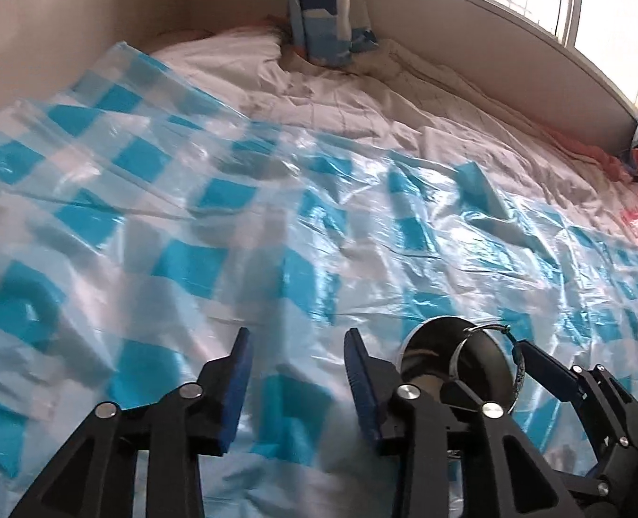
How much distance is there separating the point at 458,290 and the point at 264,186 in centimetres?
23.9

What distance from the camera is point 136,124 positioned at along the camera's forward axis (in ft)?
0.921

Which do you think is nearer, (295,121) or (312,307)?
(312,307)

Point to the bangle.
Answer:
(487, 329)

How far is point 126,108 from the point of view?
0.981ft

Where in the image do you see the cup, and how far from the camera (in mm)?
[430, 357], 191 mm

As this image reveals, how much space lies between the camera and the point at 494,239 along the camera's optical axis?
34.1cm

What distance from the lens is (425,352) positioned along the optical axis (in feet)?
0.621

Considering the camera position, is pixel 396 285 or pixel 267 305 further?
pixel 396 285

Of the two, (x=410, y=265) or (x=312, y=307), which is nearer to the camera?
(x=312, y=307)

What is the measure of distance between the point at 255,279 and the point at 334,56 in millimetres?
715

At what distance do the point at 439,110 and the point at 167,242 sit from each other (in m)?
0.735

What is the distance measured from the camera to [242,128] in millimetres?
410

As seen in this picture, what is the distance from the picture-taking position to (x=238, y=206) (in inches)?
11.51

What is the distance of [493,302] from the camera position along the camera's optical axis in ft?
0.861

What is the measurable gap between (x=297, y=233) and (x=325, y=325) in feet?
0.298

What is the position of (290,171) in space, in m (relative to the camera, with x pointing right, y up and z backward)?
(-0.034, 0.109, -0.350)

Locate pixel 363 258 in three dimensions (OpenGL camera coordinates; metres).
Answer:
(0.042, 0.001, -0.272)

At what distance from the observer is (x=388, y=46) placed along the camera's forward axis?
2.343 feet
